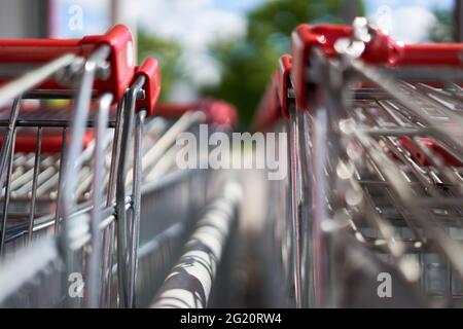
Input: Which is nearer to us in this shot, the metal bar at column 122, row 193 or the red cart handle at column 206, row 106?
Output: metal bar
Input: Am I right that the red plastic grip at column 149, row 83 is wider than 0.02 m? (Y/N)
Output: Y
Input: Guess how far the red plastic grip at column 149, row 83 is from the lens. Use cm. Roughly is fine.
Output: 133
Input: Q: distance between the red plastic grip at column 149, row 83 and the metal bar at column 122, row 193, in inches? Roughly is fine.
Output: 6
